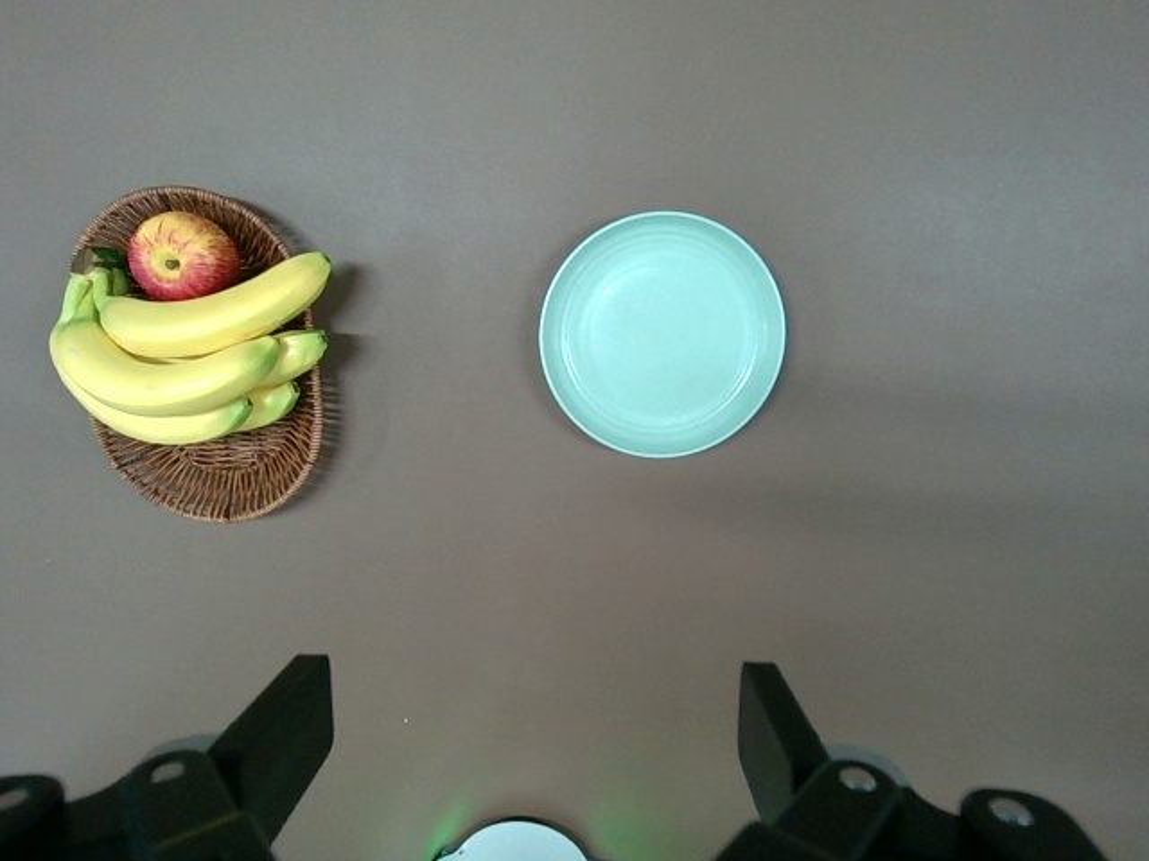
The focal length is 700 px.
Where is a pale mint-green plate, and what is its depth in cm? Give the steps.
Pixel: (663, 334)
Endpoints: (539, 335), (785, 335)
Apparent size = 785 − 539 = 246 px
Real size ≈ 20.2 cm
Depth = focal length × real size / apparent size = 700 × 20.2 / 246 = 57.5 cm
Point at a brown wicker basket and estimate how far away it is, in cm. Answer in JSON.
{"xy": [209, 478], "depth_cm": 62.2}
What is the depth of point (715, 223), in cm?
54.9
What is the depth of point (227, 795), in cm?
9.9
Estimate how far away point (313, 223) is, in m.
0.581
